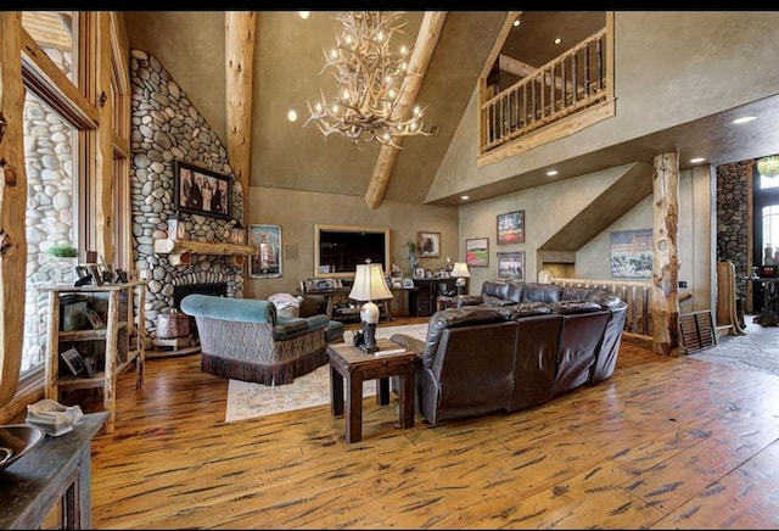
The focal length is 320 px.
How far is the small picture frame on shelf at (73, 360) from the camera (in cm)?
246.3
